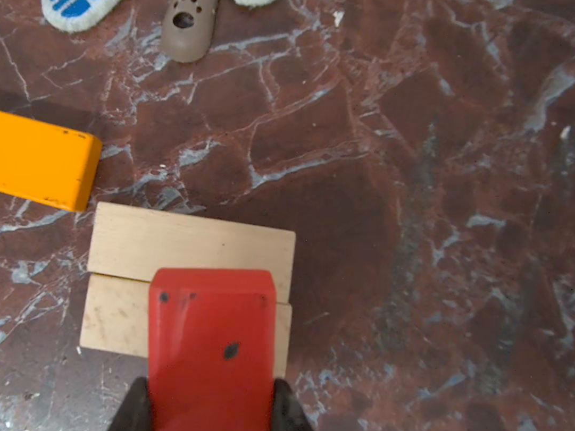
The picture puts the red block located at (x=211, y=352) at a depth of 84 mm.
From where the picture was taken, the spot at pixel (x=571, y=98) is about 177 mm away.
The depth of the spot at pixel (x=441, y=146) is 166 mm.
